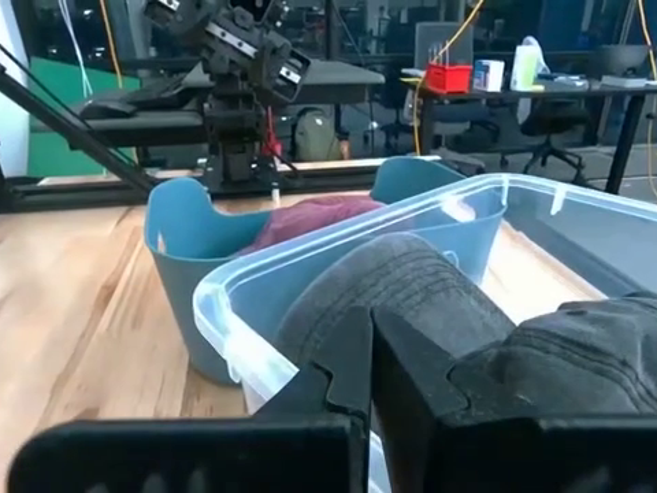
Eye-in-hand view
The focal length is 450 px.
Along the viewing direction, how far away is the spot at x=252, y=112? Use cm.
64.0 cm
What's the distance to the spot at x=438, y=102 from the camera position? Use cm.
260.8 cm
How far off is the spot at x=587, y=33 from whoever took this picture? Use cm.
340.1 cm
